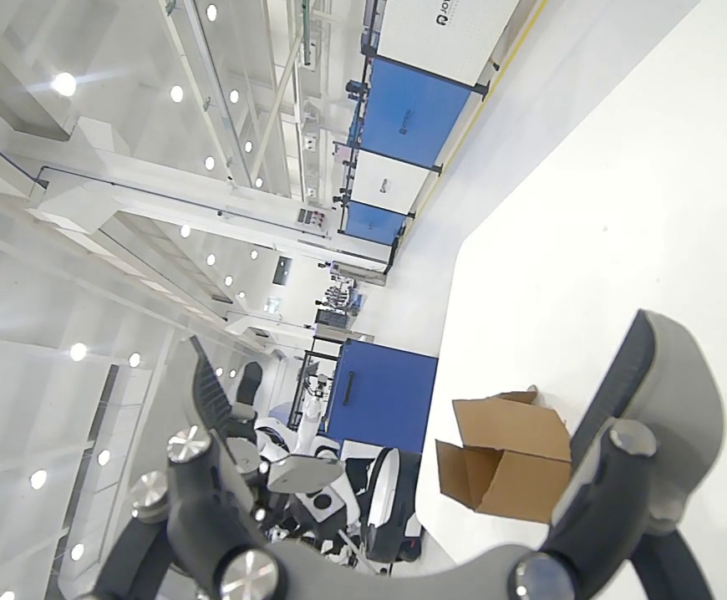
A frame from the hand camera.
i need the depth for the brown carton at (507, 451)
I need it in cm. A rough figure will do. 35
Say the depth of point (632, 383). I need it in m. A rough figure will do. 0.08
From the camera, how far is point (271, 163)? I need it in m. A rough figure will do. 6.71
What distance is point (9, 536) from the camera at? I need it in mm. 4415
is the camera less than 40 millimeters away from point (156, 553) No
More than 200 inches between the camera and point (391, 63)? No
